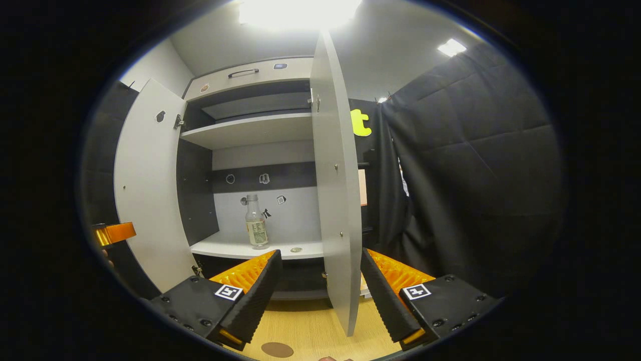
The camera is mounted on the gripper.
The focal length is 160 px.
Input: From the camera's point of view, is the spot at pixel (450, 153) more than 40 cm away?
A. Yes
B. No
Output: A. Yes
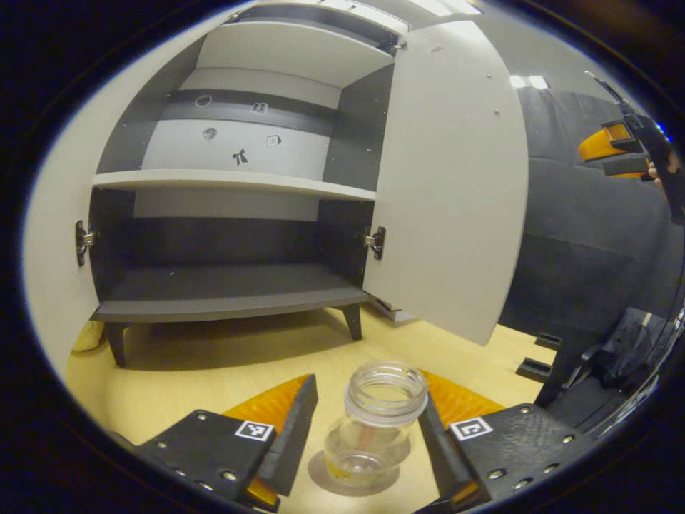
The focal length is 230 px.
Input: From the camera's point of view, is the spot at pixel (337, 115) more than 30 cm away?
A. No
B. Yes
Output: B. Yes
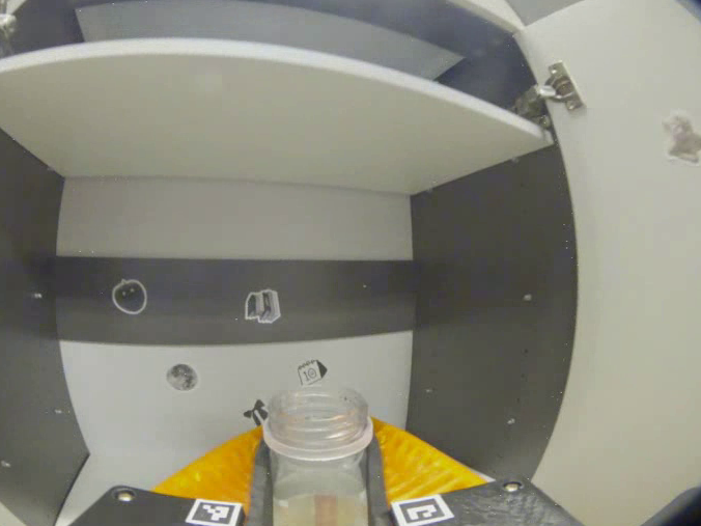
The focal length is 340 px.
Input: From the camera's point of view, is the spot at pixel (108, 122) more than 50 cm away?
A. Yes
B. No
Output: B. No
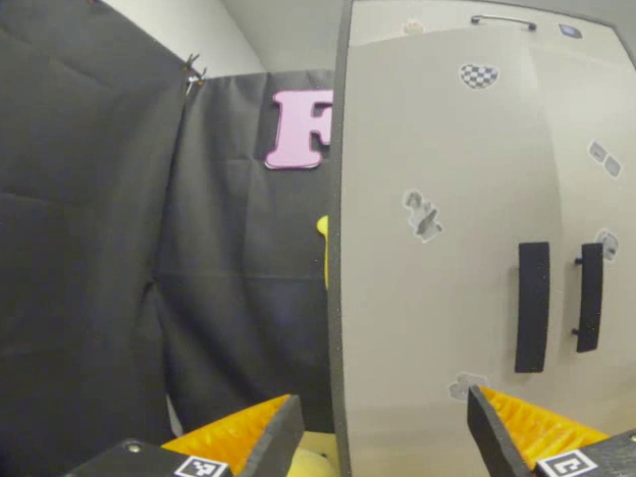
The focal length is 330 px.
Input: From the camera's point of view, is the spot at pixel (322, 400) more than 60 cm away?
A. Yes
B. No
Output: A. Yes
